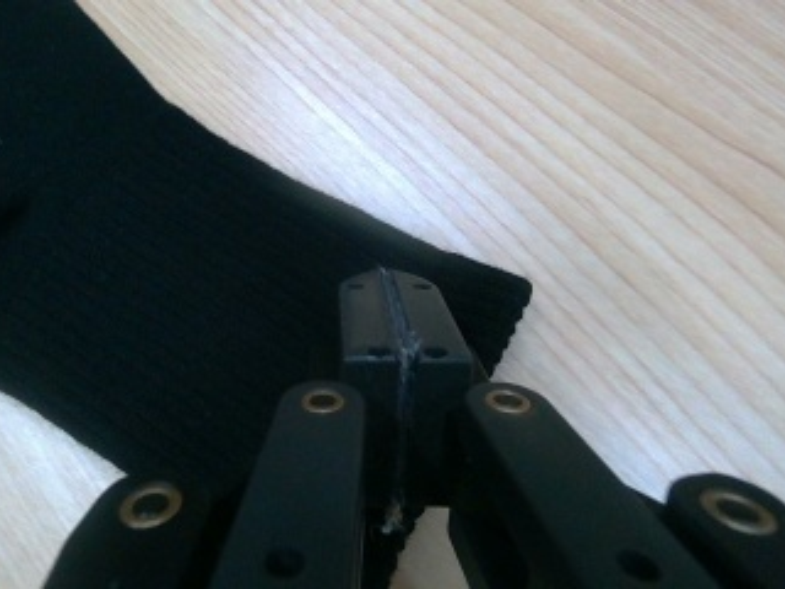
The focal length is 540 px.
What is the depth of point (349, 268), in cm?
10.3
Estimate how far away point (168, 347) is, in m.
0.10
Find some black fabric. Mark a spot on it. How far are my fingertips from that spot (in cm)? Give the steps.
Where the fingertips would meet: pixel (372, 325), depth: about 11.2 cm
Black fabric: pixel (69, 256), depth: about 10.2 cm
Ahead = object depth - fingertip depth = 10.2 - 11.2 = -1.0 cm
Right of the fingertips: about -5.9 cm
Down from the fingertips: about -1.4 cm
Total distance = sqrt(ahead^2 + right^2 + down^2) = sqrt((-1.0)^2 + (-5.9)^2 + (-1.4)^2) = 6.1 cm
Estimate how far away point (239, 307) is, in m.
0.10
